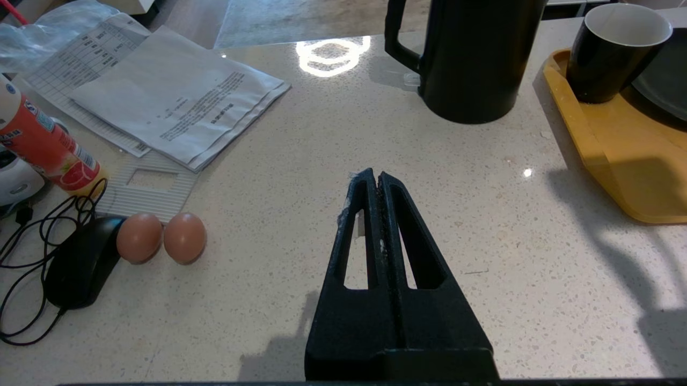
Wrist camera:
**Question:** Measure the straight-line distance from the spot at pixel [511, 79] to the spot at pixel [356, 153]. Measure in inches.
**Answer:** Approximately 8.6 in.

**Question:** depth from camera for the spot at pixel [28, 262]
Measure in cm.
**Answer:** Approximately 43.1 cm.

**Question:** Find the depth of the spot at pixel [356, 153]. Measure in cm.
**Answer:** Approximately 47.9 cm.

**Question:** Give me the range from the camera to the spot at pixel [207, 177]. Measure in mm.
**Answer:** Approximately 481 mm.

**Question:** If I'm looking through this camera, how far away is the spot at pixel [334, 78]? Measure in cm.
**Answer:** Approximately 57.5 cm.

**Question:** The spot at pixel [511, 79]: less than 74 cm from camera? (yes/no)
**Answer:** Yes.

